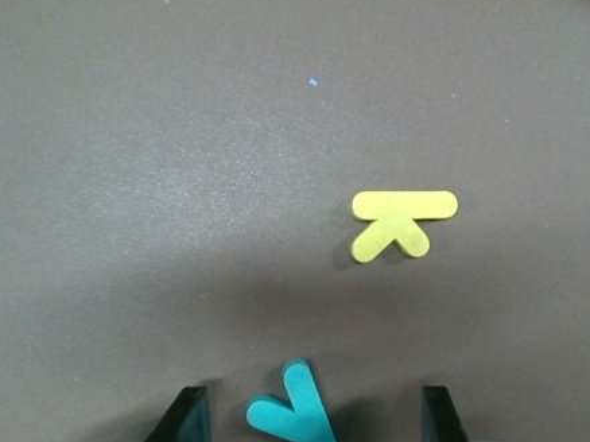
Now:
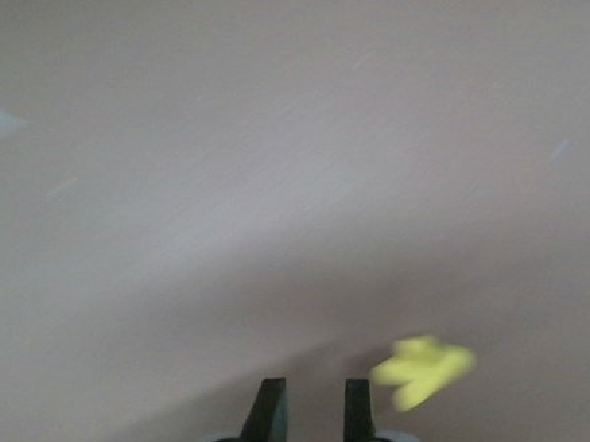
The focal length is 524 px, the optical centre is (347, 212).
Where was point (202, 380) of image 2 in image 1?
out of view
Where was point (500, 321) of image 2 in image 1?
[198, 312]
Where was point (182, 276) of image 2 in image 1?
out of view
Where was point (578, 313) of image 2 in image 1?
[316, 312]
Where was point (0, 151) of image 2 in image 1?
out of view
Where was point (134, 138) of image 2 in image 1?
out of view
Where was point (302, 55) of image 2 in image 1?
out of view
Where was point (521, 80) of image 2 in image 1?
out of view
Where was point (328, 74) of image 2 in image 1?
out of view
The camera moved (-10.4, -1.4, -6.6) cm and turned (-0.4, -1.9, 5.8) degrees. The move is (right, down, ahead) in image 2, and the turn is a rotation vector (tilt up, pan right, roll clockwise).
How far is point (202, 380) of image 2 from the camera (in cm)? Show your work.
Match in image 1: out of view, so can't triangulate
Estimated depth ~ 21.4 cm
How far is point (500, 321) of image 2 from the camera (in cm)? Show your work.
Match in image 1: (198, 312)
Lens distortion: small
Corrected for the turn = (198, 312) rotated by (0.4, 1.9, -5.8) degrees = (227, 321)
Shift in x = 227 - 500 = -273 px
Pixels from centre = 227 - 347 = -120 px
Depth = (focal length * move right - pixels from centre * move ahead) / shift = (524 * (-10.4) - (-120) * (-6.6)) / (-273) = (-5449.6 - 792) / (-273) = -6241.6 / (-273) = 22.9 cm
